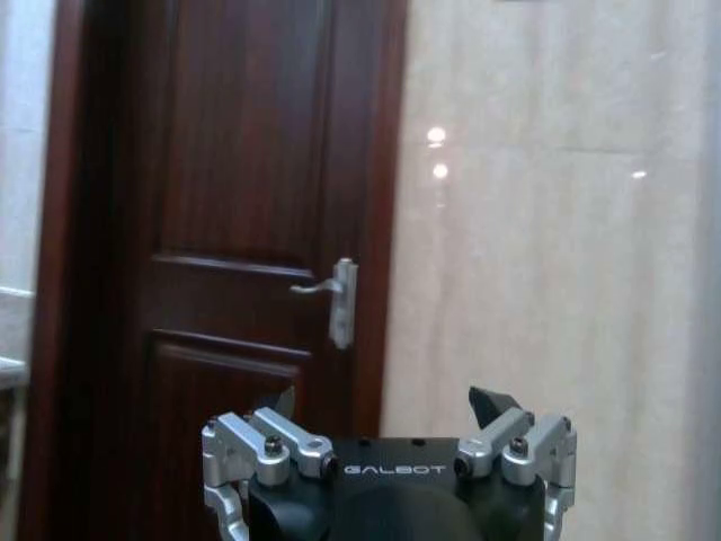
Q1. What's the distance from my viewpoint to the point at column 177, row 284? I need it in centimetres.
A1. It's 88.7 cm away.

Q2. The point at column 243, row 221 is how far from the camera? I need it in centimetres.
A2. I'd say 86.1 cm.

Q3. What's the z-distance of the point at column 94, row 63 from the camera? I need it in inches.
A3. Close to 33.8 in.

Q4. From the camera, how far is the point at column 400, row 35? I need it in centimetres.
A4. Depth: 69.4 cm.

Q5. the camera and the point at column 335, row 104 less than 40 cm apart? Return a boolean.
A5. false

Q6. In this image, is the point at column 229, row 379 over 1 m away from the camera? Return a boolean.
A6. false

